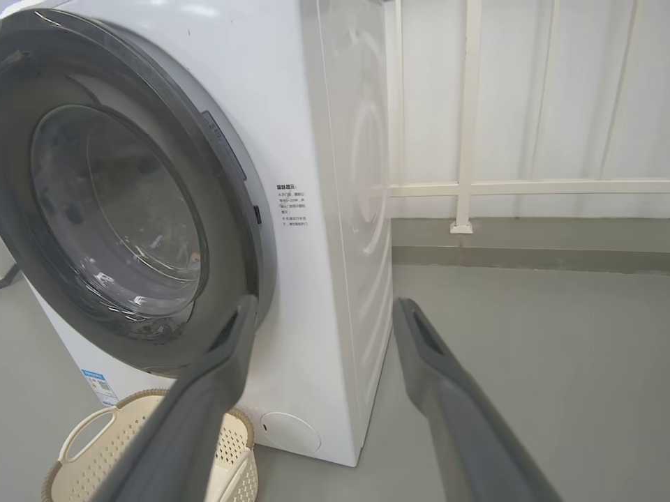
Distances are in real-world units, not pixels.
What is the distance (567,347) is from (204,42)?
870mm

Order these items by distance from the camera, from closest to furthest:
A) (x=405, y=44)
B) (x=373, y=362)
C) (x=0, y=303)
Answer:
1. (x=373, y=362)
2. (x=405, y=44)
3. (x=0, y=303)

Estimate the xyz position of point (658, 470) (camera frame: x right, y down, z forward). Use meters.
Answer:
(0.480, 0.326, 0.499)

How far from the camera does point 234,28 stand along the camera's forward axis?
0.29m

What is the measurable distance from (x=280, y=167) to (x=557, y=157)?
0.99 m

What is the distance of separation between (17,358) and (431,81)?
1.44m

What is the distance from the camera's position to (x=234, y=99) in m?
0.32

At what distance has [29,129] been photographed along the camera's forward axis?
15.69 inches

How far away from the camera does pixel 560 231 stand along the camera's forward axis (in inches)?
43.15

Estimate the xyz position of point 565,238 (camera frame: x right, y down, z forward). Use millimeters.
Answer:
(700, -39, 1056)

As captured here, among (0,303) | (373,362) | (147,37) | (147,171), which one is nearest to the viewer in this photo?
(147,37)

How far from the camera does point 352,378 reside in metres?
0.48

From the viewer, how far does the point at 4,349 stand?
952 millimetres

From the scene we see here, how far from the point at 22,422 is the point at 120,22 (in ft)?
2.83

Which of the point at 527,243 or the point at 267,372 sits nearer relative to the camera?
the point at 267,372

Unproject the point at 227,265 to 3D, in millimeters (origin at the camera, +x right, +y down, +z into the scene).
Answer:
(-116, 16, 366)

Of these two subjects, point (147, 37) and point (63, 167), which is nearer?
point (147, 37)

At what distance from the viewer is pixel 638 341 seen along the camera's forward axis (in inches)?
29.40

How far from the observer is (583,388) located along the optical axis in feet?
2.15

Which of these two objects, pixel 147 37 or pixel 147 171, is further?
pixel 147 171

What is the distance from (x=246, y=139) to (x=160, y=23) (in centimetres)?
13.1

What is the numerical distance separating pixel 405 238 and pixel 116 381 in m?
0.87

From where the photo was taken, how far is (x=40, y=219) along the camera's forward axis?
0.47 metres
